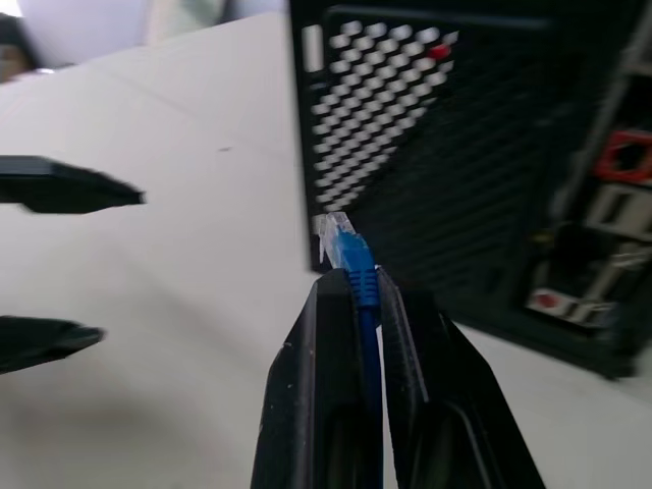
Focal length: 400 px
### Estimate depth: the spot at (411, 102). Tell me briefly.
About 173 mm from the camera.

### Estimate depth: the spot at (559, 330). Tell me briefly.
About 215 mm from the camera.

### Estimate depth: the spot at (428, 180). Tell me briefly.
About 193 mm from the camera.

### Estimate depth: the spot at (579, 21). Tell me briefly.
About 130 mm from the camera.

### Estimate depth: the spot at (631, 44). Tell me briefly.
About 129 mm from the camera.

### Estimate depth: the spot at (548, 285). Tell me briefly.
About 201 mm from the camera.

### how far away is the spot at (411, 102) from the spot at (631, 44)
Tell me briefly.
Roughly 76 mm in a straight line.

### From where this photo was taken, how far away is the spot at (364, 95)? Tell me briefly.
181 mm, roughly.

